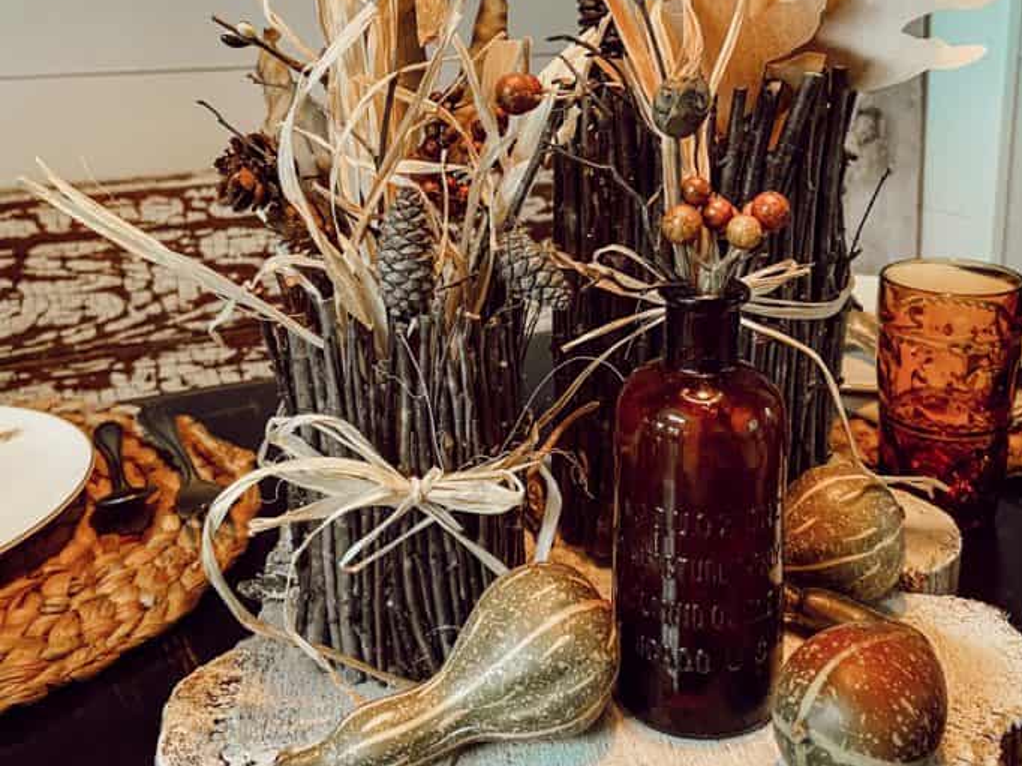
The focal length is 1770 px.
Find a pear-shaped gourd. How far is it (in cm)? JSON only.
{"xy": [484, 684], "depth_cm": 76.3}
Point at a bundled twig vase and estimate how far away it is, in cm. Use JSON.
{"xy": [391, 279], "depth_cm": 77.0}
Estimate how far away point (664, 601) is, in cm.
78.0
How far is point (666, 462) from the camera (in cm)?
76.6
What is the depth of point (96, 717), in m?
0.88
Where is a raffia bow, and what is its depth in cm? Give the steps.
Pixel: (370, 493)
Edges: (201, 537), (555, 481)
Size in pixels = sqrt((555 - 201)^2 + (537 - 481)^2) = 358 px
True size: about 15.7 cm
Depth = focal length * true size / size in pixels = 1770 * 15.7 / 358 = 77.6 cm
